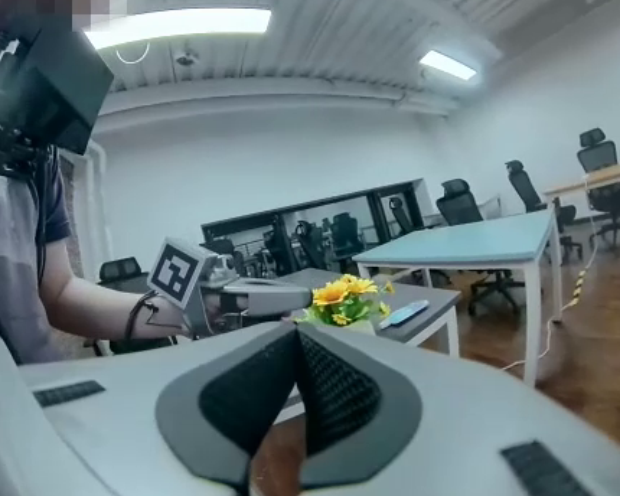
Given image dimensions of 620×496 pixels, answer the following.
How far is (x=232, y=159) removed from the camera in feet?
7.24

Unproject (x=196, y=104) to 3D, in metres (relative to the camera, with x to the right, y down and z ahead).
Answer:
(-1.045, -1.289, 1.558)

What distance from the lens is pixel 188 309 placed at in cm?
21.8

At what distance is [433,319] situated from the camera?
1.787 ft

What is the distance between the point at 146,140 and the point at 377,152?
3089 millimetres

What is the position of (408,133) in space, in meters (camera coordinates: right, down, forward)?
(1.781, -1.959, 3.303)

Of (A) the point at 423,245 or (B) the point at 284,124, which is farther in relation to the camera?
(B) the point at 284,124

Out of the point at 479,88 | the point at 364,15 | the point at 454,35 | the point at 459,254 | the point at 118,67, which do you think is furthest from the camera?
the point at 479,88

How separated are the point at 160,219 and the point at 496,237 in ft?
8.79

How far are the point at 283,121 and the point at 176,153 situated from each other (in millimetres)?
1362

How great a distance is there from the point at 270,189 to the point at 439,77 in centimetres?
348.8

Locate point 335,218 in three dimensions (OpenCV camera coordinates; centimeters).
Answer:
(35.4, -40.6, 298.6)

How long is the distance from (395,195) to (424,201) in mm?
524

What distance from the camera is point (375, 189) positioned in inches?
117.92

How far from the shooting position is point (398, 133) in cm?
320.3

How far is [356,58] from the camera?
6.672ft

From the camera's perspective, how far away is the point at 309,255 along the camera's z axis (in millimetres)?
2060

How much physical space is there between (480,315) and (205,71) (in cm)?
344.1

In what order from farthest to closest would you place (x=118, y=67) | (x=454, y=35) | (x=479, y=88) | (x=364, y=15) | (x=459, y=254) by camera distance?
1. (x=479, y=88)
2. (x=454, y=35)
3. (x=364, y=15)
4. (x=118, y=67)
5. (x=459, y=254)

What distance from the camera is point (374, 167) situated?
9.669 feet

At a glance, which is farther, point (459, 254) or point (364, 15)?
point (364, 15)

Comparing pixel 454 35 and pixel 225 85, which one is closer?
pixel 225 85

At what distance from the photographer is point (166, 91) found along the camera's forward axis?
1.27 metres
